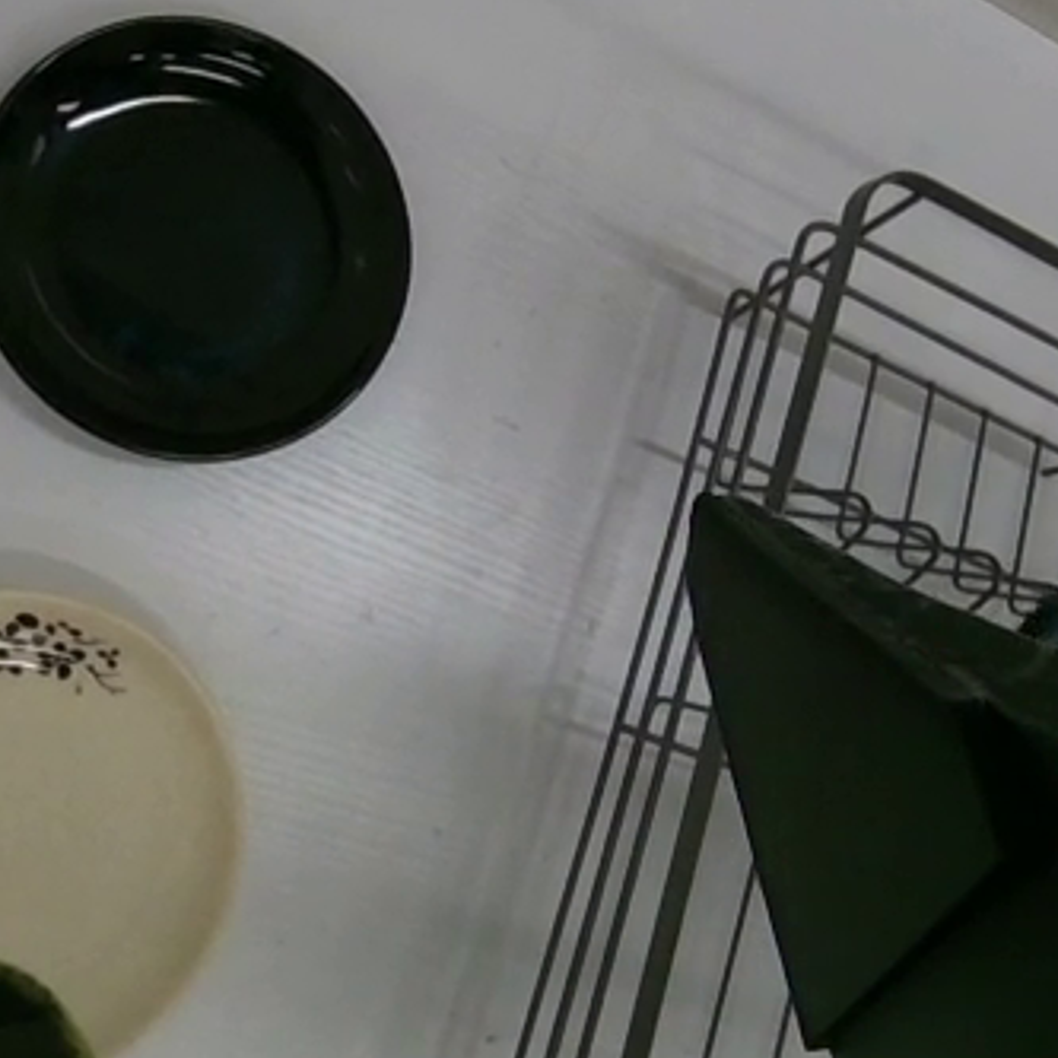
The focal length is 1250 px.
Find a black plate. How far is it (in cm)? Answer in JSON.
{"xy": [182, 217], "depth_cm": 42.2}
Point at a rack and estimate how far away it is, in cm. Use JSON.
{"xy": [932, 386], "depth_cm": 53.2}
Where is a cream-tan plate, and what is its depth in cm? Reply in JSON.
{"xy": [55, 878], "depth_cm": 38.6}
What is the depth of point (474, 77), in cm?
47.3
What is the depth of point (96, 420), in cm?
39.8
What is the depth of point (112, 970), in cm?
38.7
